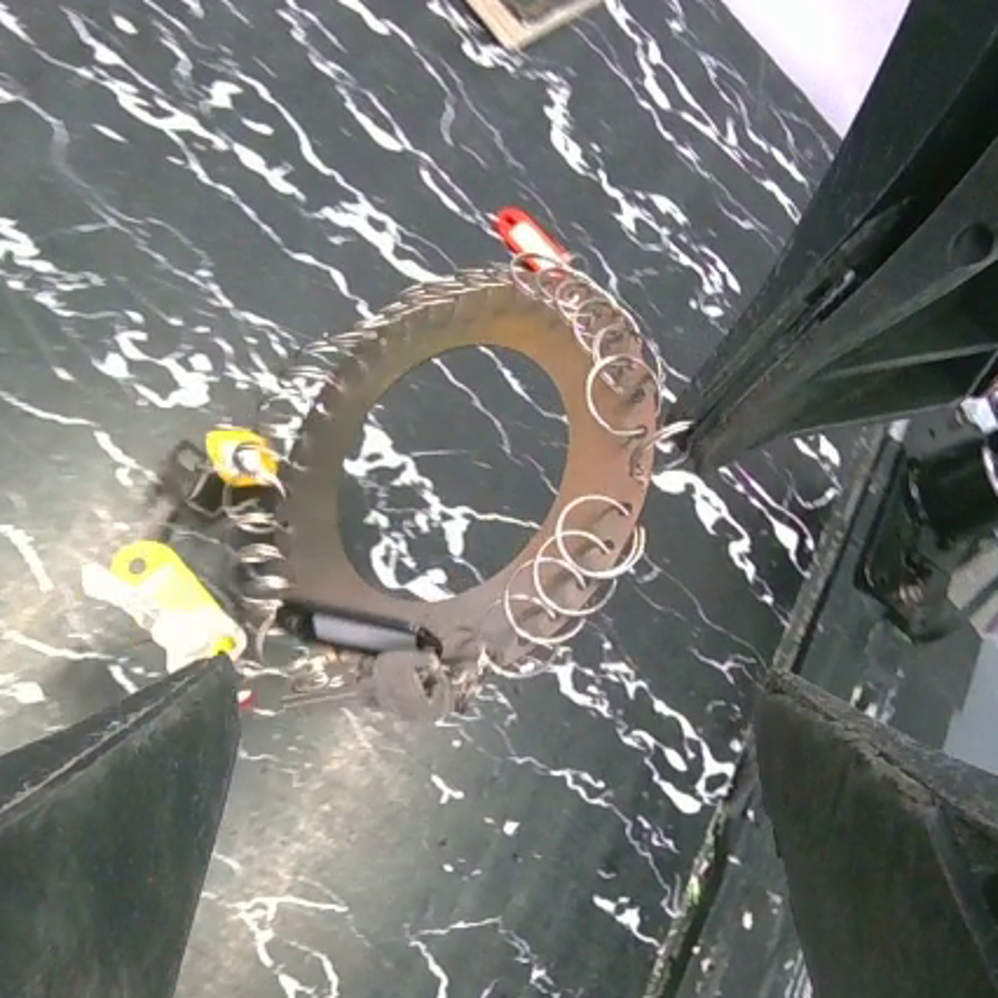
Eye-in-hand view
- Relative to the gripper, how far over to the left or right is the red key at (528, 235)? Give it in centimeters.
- 1.6 centimeters right
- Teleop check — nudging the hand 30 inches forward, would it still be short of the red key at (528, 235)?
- No
